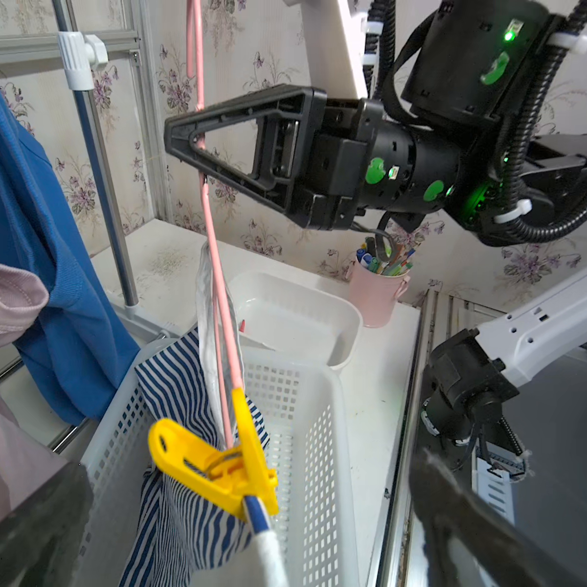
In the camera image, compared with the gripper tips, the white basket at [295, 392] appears higher.
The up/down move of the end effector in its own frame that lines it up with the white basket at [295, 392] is 0.222 m down.
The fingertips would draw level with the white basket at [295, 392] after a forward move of 0.268 m.
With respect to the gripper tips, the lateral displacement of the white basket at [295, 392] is 0.057 m right.
